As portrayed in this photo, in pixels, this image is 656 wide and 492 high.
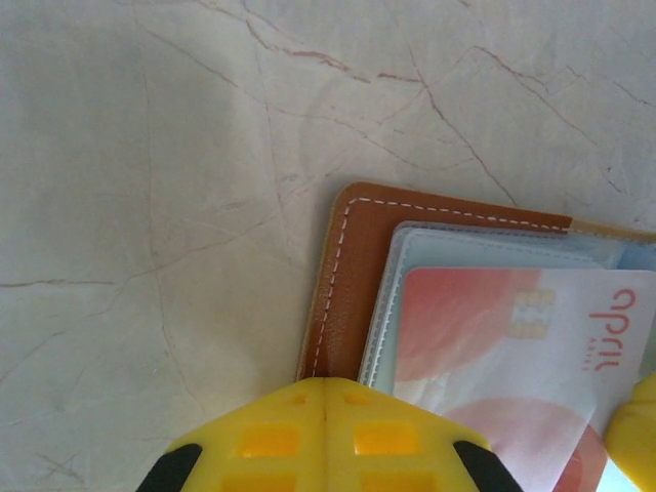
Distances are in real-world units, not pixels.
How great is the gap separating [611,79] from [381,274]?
0.080 m

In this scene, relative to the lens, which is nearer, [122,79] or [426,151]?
[122,79]

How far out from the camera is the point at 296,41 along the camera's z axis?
71mm

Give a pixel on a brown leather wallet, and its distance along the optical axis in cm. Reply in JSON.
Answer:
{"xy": [354, 271], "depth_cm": 8.4}

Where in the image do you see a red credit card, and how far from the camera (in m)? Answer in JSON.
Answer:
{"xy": [513, 350], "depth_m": 0.090}

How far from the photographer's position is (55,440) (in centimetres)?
7.5

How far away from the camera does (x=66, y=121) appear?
0.061m

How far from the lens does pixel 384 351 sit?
0.282 ft

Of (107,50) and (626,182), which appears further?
(626,182)

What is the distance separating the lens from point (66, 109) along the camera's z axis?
0.061 m

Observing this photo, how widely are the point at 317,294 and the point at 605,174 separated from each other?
0.091 meters

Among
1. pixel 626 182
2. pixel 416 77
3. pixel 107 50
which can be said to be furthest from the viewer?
pixel 626 182

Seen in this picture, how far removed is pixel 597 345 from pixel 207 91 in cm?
9.8

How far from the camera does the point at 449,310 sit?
8.6cm

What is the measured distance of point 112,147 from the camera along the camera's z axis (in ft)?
0.212

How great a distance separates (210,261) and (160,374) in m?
0.025

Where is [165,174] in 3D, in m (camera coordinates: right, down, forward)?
(-0.027, -0.012, 0.069)

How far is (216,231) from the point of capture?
75 millimetres

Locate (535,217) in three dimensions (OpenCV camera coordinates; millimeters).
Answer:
(49, -7, 92)
